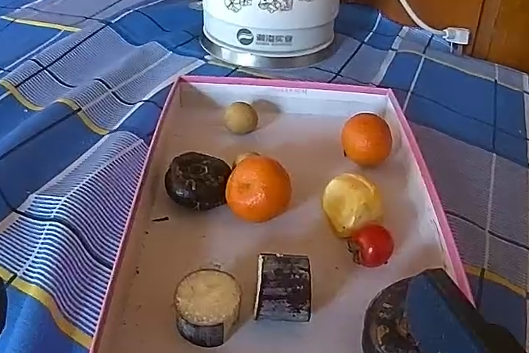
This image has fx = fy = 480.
Operator: Suppose a toy car drives from the cherry tomato at pixel 371,245 straight to the photo's left side. Does it have to cross the middle of the photo?
Robot: Yes
Operator: Suppose the picture is shown in a mirror. Does the yellow fruit at pixel 351,202 then appear on the left?
Robot: Yes
Operator: For an arm entering from the left edge of the camera's view, which of the dark round fruit at pixel 197,182 or the yellow fruit at pixel 351,202 is first in line?
Robot: The dark round fruit
Operator: If the left and right halves of the photo were swapped, would the cherry tomato at pixel 371,245 end up in the right half?
Robot: No
